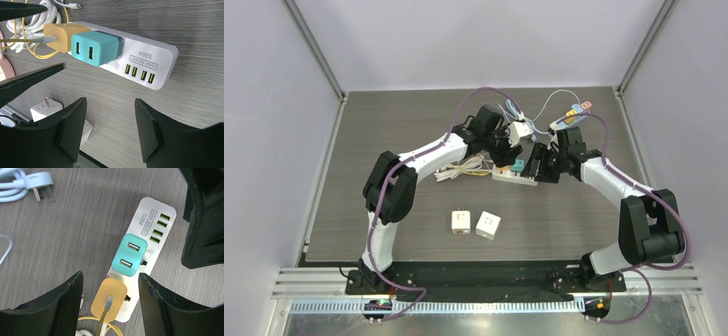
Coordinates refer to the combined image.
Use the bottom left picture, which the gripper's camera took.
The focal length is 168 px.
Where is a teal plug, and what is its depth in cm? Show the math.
Location: (128, 258)
Edge pixels: (121, 273), (137, 237)
Apparent size = sqrt((137 - 121)^2 + (273 - 237)^2) = 39 px
Real size: about 3.9 cm
Distance from the camera = focal length * real size / apparent size = 168 * 3.9 / 39 = 16.8 cm
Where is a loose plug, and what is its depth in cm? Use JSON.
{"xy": [36, 185], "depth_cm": 21.7}
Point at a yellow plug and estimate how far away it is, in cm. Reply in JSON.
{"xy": [108, 294], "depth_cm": 16.8}
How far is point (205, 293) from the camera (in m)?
0.235
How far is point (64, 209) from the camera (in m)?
0.244
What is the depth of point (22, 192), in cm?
23.9
